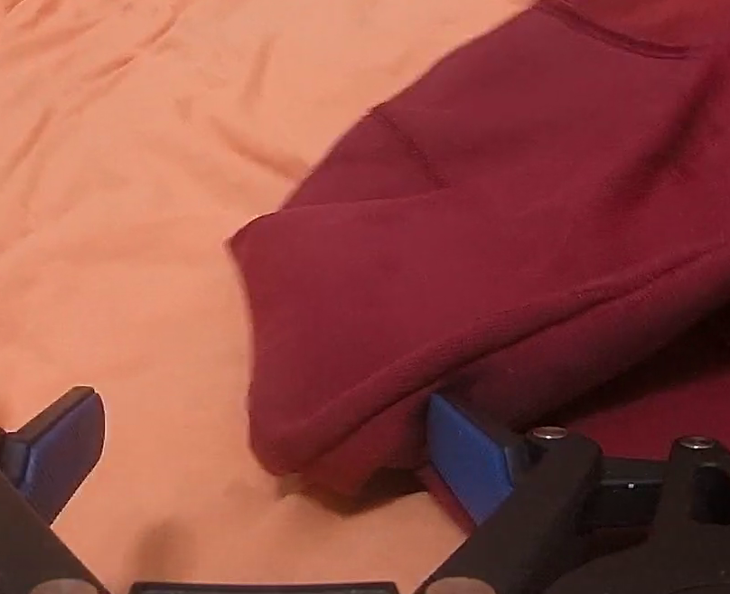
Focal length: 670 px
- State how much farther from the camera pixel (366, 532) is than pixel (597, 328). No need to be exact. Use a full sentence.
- Pixel (366, 532) is more remote from the camera than pixel (597, 328) by 2 cm.
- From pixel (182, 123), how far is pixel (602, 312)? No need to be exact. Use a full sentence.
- The distance separating pixel (182, 123) and pixel (602, 312) is roughly 31 cm.
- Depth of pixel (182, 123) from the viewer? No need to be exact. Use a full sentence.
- From the lens, pixel (182, 123) is about 38 cm away.
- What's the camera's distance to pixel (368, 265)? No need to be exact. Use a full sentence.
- Relative to the camera, pixel (368, 265) sits at a depth of 21 cm.
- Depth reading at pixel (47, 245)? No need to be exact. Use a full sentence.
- The photo places pixel (47, 245) at a depth of 35 cm.
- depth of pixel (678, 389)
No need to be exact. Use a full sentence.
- From where the picture was taken, pixel (678, 389) is about 15 cm away.
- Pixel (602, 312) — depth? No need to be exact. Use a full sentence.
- Looking through the camera, pixel (602, 312) is about 14 cm away.
